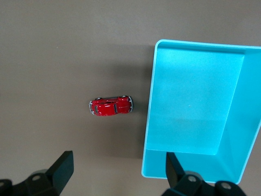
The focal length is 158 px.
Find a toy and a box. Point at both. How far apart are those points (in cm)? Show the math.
Toy: pixel (111, 106), depth ≈ 40.0 cm
Box: pixel (191, 102), depth ≈ 42.4 cm
Gap across the image ≈ 21.3 cm
Depth gap = 42.4 - 40.0 = 2.4 cm
Distance = sqrt(gap across the image^2 + depth gap^2) = sqrt(21.3^2 + 2.4^2) = 21.4 cm
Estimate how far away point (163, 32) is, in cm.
37.5
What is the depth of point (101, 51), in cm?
39.3
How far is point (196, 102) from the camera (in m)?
0.423
